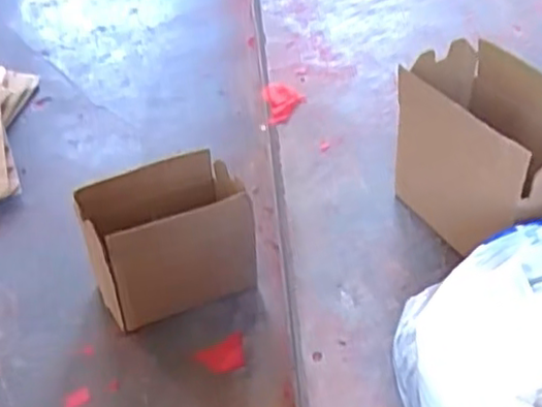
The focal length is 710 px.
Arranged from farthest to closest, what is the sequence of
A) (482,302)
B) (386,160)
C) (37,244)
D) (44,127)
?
(44,127), (37,244), (386,160), (482,302)

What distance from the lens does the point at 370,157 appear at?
0.916 metres

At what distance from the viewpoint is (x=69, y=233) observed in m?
1.141

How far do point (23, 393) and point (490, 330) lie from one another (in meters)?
0.635

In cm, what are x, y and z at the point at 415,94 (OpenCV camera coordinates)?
(15.2, -11.5, 74.2)

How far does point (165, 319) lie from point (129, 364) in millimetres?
78

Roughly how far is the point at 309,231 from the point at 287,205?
2.13 inches

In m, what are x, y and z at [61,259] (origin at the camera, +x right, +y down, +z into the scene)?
(-0.327, 0.088, 1.111)

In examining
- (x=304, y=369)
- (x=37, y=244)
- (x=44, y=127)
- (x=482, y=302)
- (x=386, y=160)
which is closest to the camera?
(x=482, y=302)

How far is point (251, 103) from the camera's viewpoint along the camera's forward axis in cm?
129.4

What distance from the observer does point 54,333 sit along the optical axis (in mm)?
982

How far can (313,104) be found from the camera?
101.6cm

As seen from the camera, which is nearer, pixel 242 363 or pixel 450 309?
pixel 450 309

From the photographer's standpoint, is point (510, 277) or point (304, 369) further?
point (304, 369)

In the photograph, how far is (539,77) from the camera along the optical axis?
706 mm

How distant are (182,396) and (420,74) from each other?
0.484m

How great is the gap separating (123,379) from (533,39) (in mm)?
794

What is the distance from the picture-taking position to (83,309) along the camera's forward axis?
1.010m

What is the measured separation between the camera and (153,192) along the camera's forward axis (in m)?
0.938

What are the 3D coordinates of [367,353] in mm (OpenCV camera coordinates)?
(96, 150, 706)

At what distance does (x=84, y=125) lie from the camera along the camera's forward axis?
4.435ft

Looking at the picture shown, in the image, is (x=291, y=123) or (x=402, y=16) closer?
(x=291, y=123)

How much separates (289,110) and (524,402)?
0.590 m
